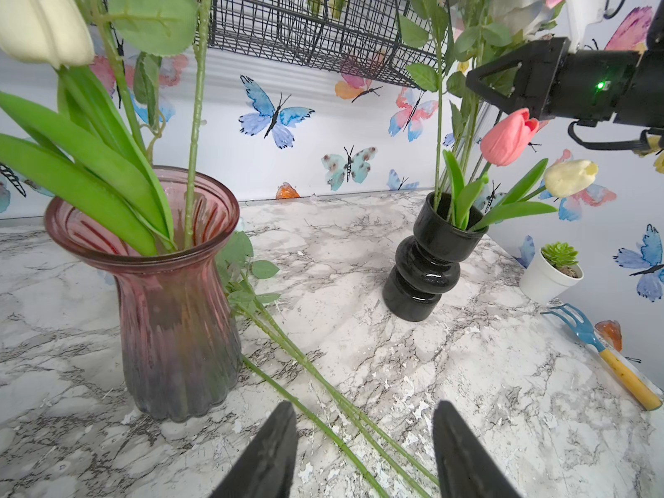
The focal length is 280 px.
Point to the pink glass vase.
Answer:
(174, 310)

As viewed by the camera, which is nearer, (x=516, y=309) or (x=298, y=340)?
(x=298, y=340)

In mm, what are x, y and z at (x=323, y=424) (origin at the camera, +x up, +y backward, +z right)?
(-186, -315, -8)

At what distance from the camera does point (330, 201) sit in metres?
0.65

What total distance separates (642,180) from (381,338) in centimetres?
60.3

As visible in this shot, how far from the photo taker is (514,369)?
0.42m

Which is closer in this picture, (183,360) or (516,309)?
(183,360)

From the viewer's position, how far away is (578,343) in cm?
49.8

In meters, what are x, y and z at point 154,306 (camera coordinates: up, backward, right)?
(-0.037, -0.205, -0.121)

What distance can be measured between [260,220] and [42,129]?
1.333 feet

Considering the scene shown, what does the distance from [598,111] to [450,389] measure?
345 mm

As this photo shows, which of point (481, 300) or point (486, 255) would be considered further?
point (486, 255)

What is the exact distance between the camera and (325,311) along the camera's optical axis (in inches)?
16.89

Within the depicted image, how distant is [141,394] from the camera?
0.26 m

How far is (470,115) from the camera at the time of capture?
13.29 inches

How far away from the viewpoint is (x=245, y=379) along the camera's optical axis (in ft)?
1.11

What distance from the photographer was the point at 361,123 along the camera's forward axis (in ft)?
2.03

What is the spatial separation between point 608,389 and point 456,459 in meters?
0.60
